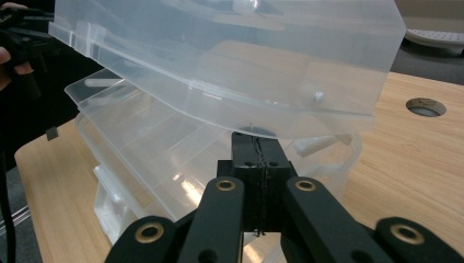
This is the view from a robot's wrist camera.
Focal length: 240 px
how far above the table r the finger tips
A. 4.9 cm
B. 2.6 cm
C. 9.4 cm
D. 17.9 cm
D

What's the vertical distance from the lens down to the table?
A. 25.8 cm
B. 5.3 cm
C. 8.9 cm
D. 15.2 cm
A

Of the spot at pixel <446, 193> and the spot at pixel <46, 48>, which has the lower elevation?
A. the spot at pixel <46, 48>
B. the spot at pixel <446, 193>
B

